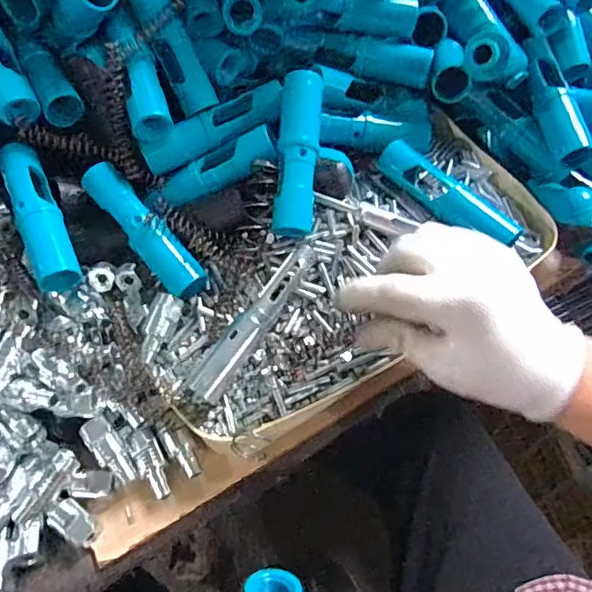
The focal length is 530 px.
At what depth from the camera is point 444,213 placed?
0.403 m

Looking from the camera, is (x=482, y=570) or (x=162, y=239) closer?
(x=162, y=239)

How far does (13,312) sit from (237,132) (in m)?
0.217

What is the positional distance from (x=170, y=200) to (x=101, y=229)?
0.210ft

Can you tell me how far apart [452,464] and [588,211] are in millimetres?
281

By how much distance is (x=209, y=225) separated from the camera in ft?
1.337

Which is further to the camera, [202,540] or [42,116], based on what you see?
[202,540]

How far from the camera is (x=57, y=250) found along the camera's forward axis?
381 millimetres

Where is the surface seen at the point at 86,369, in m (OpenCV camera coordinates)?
(-0.151, 0.053, 0.381)

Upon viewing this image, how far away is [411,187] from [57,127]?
0.282 metres

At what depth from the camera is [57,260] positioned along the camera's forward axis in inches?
14.83

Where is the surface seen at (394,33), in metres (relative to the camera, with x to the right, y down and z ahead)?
(0.079, -0.212, 0.427)

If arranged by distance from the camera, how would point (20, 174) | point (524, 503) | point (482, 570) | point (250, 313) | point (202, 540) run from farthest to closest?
1. point (202, 540)
2. point (524, 503)
3. point (482, 570)
4. point (20, 174)
5. point (250, 313)

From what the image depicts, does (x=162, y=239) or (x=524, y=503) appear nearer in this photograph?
(x=162, y=239)

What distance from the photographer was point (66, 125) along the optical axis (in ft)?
1.359

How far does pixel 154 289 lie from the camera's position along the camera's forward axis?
0.419 m

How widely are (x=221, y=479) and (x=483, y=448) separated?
316 millimetres

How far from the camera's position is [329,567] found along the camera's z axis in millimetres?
908

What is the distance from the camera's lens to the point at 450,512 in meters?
0.520

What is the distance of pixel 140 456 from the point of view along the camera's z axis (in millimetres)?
383

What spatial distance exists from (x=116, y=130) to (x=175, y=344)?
6.78 inches

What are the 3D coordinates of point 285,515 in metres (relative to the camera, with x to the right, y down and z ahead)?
(-0.018, 0.385, 0.923)

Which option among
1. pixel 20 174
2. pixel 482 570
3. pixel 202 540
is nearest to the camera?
pixel 20 174
